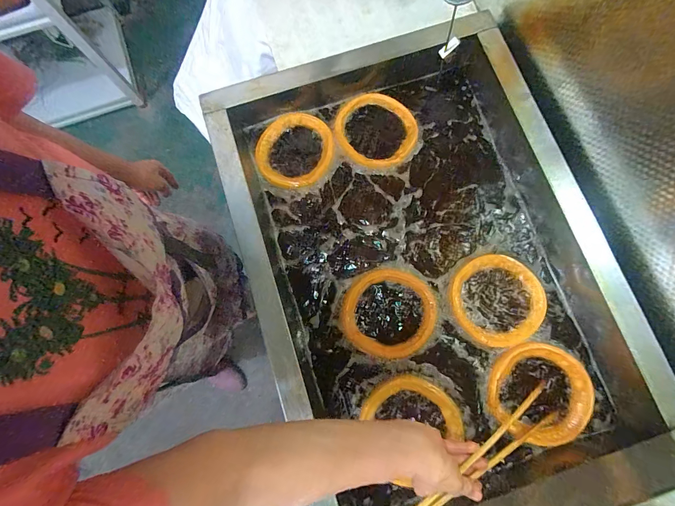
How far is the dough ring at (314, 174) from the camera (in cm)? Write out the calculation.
Edge pixels: (254, 150), (335, 150)
Actual size ~ 16.0 cm
Apparent size = 335 - 254 = 81 px
Focal length ~ 330 px
Distance = focal length * actual size / apparent size = 330 * 16.0 / 81 = 65.2 cm
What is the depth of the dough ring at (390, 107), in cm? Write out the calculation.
Edge pixels: (333, 131), (418, 131)
Actual size ~ 17.1 cm
Apparent size = 418 - 333 = 85 px
Distance = focal length * actual size / apparent size = 330 * 17.1 / 85 = 66.4 cm
